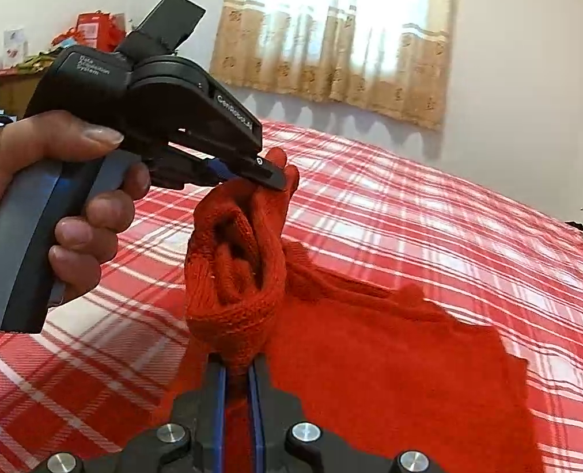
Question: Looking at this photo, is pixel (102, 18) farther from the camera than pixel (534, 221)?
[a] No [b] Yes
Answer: b

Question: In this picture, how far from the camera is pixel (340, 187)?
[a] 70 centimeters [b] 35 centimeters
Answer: a

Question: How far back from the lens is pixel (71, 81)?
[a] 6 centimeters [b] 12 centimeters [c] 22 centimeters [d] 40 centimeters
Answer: b

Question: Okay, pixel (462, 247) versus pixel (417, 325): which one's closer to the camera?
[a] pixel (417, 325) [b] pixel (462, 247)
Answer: a

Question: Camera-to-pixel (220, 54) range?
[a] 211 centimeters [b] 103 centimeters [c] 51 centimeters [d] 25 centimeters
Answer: a

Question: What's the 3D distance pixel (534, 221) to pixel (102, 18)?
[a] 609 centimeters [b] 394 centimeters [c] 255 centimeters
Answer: c

